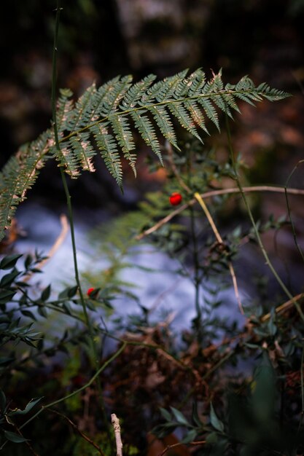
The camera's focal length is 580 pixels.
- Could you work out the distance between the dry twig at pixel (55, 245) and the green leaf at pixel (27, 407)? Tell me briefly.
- ~31.3 cm
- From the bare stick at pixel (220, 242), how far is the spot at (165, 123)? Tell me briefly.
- Straight line: 19.2 cm.
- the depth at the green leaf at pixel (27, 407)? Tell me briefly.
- Around 54.2 cm.
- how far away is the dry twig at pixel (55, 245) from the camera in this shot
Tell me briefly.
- I'd say 81.9 cm.
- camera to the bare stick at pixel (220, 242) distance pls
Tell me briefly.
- I'd say 70.7 cm.
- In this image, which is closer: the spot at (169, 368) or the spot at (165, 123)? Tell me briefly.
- That's the spot at (165, 123).
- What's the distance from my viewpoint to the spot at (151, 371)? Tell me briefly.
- Around 73.4 cm.
